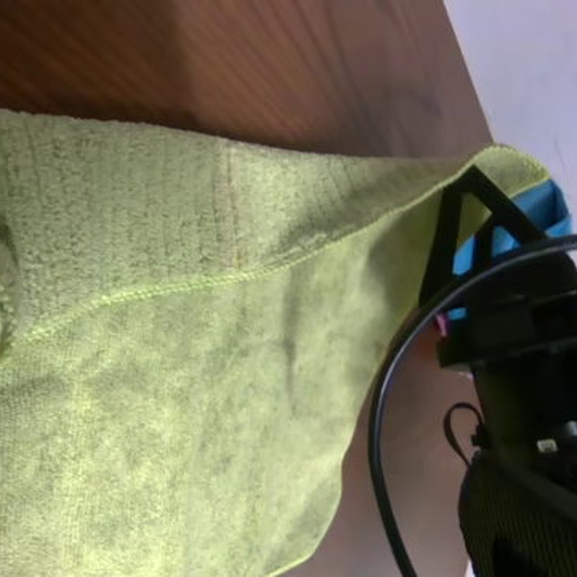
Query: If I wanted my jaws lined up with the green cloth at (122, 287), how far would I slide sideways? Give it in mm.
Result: Left 34 millimeters
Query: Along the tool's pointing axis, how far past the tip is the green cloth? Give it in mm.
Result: 101 millimeters
